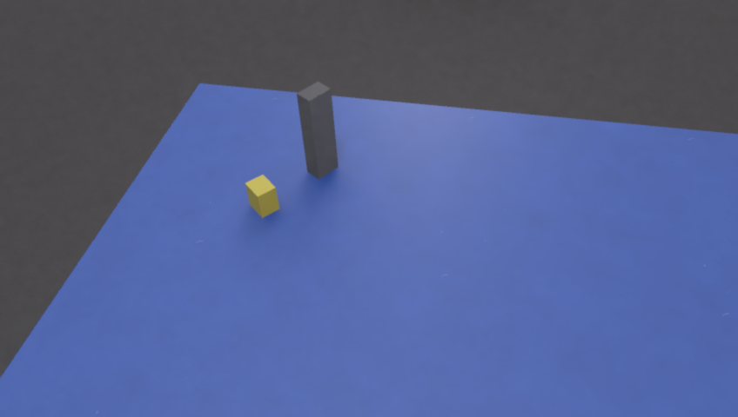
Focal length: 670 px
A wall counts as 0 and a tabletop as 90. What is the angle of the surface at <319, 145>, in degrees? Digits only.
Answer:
0
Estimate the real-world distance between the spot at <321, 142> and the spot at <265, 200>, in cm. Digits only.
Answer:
12
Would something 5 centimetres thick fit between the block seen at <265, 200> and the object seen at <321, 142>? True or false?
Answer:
True
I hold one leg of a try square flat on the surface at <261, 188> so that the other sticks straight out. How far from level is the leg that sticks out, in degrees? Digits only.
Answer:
89
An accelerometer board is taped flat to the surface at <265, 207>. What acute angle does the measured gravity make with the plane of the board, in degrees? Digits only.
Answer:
0
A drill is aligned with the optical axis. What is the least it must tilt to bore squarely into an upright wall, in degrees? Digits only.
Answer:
45
